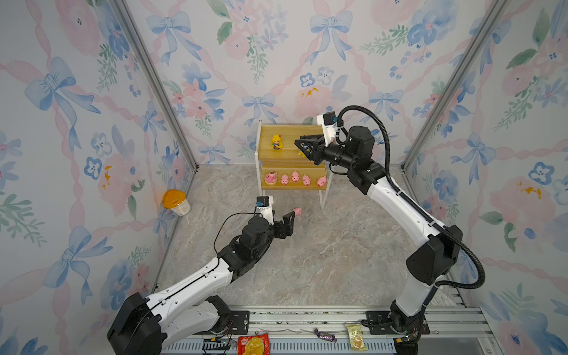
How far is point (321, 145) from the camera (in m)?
0.627
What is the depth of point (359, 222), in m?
1.015
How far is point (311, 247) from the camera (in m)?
0.936
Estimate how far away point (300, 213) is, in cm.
102.7
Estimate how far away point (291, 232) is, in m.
0.703
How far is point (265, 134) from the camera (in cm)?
90.6
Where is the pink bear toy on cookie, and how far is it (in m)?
(270, 178), 0.924 m
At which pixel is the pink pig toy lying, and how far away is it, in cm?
(306, 180), 92.8 cm
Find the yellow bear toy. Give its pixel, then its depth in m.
(277, 139), 0.787 m
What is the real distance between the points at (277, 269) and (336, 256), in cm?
24.8
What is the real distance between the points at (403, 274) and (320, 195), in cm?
48.1
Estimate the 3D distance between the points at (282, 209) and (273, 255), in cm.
23.6
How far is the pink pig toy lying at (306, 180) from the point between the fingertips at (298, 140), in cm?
25.5
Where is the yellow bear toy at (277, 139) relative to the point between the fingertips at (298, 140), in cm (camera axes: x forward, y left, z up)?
7.9, 7.2, 2.2
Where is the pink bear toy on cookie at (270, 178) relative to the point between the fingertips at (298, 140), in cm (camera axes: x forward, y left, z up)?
21.6, 10.5, -11.3
